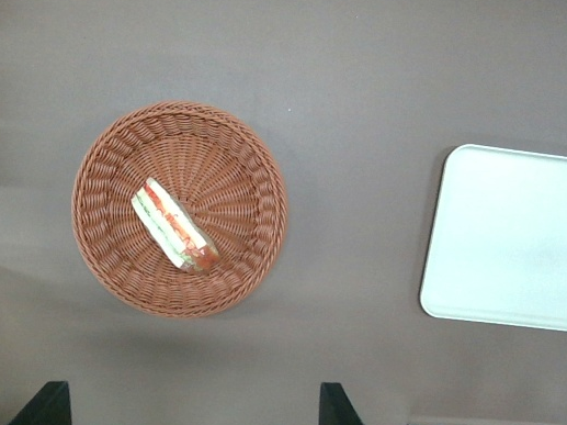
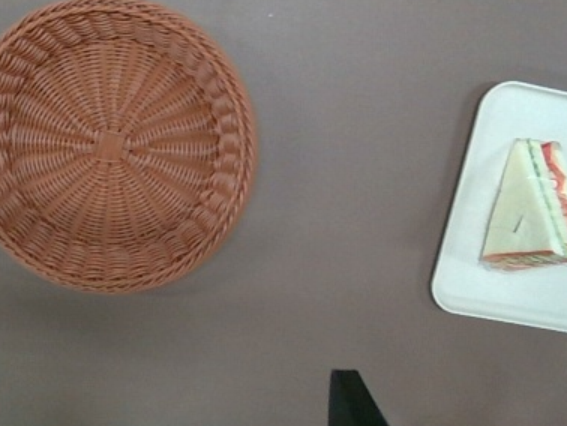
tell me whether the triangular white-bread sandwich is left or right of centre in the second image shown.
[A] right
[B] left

[A] right

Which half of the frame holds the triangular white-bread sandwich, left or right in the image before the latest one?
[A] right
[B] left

[B] left

